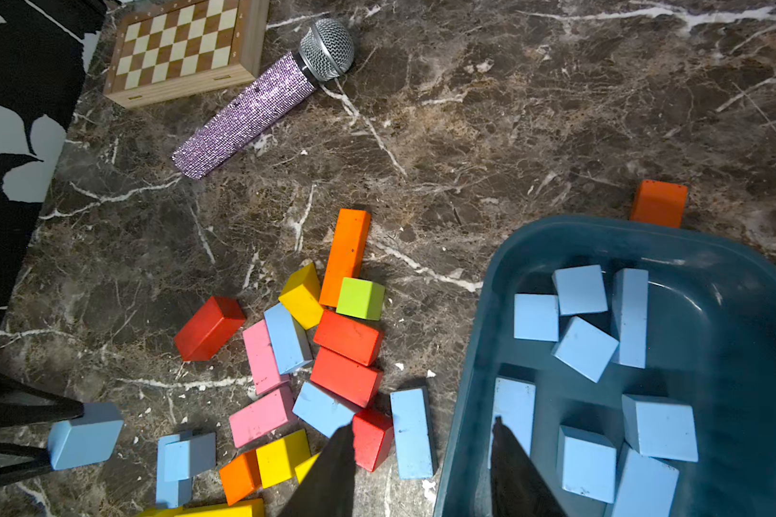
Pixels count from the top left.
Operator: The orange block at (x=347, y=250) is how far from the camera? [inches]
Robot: 12.0 in
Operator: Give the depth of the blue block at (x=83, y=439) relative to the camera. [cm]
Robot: 21.9 cm
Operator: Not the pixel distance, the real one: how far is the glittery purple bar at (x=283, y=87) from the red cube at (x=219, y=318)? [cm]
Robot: 23.2 cm
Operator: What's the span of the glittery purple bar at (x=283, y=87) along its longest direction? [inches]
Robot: 7.0 in
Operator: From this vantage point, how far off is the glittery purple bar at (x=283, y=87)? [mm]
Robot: 343 mm
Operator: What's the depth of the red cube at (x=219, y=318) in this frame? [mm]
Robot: 312 mm
